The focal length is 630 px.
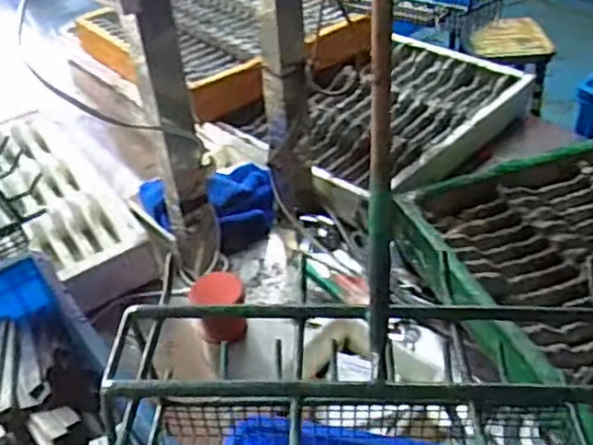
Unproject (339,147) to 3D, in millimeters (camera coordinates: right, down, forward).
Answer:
(81, -141, 1189)

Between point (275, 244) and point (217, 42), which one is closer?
point (275, 244)

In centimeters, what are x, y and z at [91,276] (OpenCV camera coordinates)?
(-29.6, 7.8, 91.0)

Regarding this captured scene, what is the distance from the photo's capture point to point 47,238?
1.037 metres

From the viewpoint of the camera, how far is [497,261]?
921 millimetres

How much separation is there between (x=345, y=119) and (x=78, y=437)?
2.481 feet

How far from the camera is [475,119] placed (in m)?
1.182

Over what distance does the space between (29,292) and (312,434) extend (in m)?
0.543

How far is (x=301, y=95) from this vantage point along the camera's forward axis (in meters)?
0.963

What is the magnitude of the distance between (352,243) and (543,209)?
304 mm

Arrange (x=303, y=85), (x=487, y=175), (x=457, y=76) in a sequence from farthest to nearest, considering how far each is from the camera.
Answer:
(x=457, y=76) → (x=487, y=175) → (x=303, y=85)

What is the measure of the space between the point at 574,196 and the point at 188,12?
95.6 centimetres

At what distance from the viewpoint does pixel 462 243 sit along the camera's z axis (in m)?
0.944

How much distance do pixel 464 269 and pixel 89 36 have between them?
3.354 feet

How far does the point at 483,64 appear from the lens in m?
1.315

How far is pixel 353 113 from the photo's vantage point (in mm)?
1241

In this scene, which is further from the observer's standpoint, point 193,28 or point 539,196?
point 193,28

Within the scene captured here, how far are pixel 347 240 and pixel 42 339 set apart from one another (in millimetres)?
472

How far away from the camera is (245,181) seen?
1.093 metres

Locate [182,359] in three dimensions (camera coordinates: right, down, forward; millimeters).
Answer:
(-169, 202, 931)

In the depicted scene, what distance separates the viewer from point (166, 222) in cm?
102.0

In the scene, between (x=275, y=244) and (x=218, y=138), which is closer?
(x=275, y=244)

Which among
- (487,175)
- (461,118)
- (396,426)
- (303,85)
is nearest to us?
(396,426)
